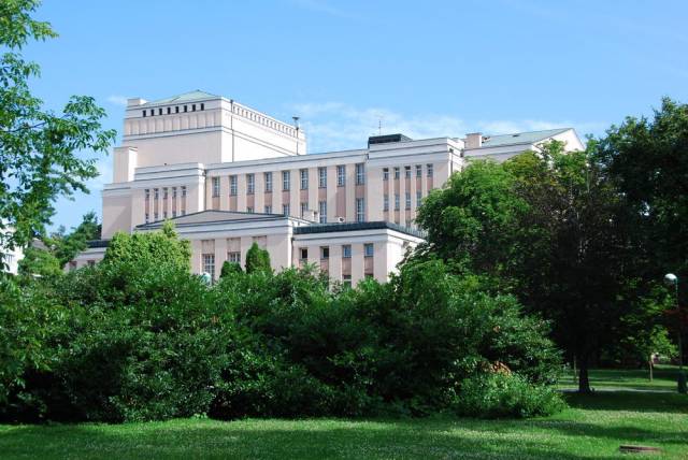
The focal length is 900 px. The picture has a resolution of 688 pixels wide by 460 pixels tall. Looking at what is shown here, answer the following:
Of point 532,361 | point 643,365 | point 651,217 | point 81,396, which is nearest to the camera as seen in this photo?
point 81,396

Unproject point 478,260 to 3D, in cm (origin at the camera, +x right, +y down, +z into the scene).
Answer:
(663, 150, 4425)

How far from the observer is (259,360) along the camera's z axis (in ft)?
69.3

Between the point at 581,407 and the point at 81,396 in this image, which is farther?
the point at 581,407

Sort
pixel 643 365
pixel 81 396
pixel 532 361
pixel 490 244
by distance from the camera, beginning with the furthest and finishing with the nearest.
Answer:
pixel 643 365, pixel 490 244, pixel 532 361, pixel 81 396

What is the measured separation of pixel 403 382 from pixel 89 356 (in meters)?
7.51

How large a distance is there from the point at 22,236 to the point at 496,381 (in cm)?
1246

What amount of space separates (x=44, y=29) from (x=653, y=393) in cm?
2800

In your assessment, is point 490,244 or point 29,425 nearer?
point 29,425

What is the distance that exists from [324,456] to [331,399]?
744cm

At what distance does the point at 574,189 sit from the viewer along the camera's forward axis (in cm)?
3262

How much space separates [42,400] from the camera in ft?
64.8

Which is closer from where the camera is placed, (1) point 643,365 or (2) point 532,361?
(2) point 532,361

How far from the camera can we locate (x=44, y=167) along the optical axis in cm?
1547

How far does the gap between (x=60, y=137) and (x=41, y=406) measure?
22.6ft

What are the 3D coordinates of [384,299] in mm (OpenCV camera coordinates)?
(1051, 1807, 23484)

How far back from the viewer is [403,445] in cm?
1469

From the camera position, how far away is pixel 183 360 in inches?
799

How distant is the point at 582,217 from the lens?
31.5 m

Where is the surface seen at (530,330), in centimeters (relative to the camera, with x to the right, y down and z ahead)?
(498, 268, 2405)

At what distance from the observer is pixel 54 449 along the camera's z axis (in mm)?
14539

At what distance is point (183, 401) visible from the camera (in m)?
20.0

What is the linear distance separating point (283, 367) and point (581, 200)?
15149 millimetres
